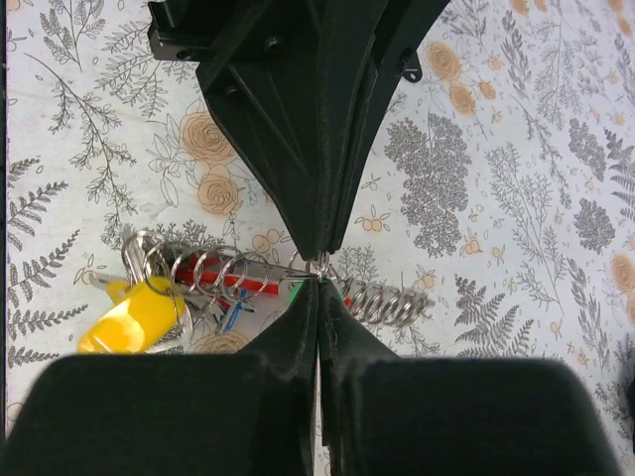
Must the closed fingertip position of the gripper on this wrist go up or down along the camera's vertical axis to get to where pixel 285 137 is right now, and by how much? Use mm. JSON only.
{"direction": "up", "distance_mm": 57}

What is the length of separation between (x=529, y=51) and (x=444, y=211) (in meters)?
0.240

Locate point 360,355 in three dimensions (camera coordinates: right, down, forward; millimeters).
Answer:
(8, 23, 79)

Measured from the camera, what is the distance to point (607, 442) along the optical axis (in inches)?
1.18

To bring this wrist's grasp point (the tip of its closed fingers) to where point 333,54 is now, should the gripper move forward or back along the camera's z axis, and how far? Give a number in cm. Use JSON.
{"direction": "back", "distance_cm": 4.0}

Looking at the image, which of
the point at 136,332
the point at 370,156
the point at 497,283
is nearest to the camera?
the point at 136,332

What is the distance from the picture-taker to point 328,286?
137 mm

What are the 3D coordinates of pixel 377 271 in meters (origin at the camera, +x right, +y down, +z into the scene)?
(0.041, 0.021, 0.286)

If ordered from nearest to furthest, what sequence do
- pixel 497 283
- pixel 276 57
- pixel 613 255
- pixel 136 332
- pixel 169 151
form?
pixel 276 57
pixel 136 332
pixel 169 151
pixel 497 283
pixel 613 255

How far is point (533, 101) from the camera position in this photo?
0.400m

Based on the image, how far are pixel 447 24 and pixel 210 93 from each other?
32.2 centimetres

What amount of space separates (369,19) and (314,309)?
0.083 meters

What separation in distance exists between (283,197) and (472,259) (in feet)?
0.728

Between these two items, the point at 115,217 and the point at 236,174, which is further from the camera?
the point at 236,174

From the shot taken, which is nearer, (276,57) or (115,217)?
(276,57)

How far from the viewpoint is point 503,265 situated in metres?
0.335

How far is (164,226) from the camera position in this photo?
0.236 meters

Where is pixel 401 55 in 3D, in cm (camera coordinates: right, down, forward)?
(2.7, -6.3, 13.0)

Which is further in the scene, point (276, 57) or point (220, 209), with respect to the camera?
point (220, 209)

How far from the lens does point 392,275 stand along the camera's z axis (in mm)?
290

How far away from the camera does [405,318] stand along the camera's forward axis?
28.2 centimetres

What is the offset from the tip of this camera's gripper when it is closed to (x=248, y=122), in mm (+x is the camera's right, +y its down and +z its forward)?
(-28, -66, 5)

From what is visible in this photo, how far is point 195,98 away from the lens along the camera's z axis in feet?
0.857

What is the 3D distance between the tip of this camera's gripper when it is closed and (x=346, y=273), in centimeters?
12.9

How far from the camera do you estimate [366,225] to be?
0.955 feet

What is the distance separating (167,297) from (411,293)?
0.175 meters

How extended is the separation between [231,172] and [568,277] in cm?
32.1
